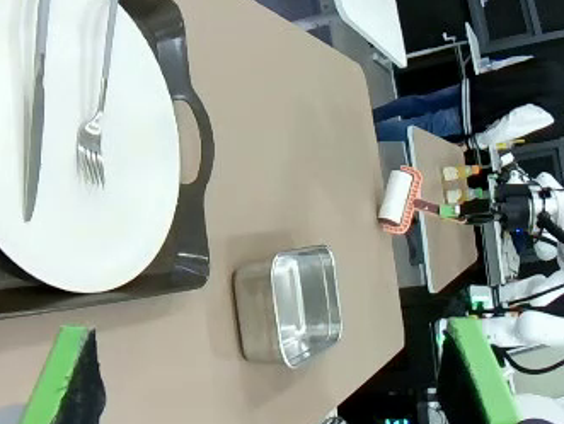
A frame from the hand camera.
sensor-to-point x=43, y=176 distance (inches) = 16.8
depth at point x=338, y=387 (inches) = 35.4
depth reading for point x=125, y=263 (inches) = 19.1
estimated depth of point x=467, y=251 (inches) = 102.6
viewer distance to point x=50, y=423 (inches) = 4.0
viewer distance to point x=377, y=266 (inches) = 45.2
